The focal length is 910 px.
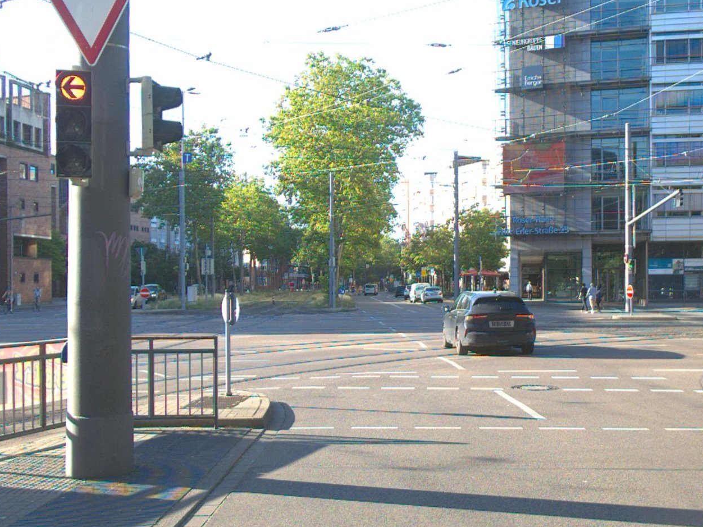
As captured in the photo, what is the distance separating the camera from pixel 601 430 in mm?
9734

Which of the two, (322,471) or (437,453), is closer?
(322,471)

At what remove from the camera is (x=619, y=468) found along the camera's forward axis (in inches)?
300

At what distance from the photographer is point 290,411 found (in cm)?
1145

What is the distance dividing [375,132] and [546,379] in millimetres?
52426

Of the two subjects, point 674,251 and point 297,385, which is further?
point 674,251

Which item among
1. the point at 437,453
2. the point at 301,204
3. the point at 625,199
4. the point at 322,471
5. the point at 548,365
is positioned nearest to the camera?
the point at 322,471

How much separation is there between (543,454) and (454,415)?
2.65m

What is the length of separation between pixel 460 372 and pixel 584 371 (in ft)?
7.61

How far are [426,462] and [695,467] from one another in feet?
7.76

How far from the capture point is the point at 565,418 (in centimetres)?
1083

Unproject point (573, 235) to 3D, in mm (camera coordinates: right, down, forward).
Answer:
(15419, -1835, 62314)

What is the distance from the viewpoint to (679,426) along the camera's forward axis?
10044mm

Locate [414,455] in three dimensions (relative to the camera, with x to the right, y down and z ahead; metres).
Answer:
(0.58, 1.69, 8.34)

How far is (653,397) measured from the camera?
12.8 meters

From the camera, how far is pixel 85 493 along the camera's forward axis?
6.95m

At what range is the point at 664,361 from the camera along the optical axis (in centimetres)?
1821

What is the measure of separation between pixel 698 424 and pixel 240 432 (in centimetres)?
522

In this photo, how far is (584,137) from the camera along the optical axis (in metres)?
62.1

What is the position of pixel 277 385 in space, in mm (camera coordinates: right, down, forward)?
(-1198, 1898, 14909)

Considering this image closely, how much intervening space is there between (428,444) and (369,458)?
2.77 feet

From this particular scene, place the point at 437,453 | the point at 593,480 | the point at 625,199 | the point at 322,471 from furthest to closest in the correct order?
the point at 625,199 → the point at 437,453 → the point at 322,471 → the point at 593,480

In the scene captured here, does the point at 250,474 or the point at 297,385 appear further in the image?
the point at 297,385
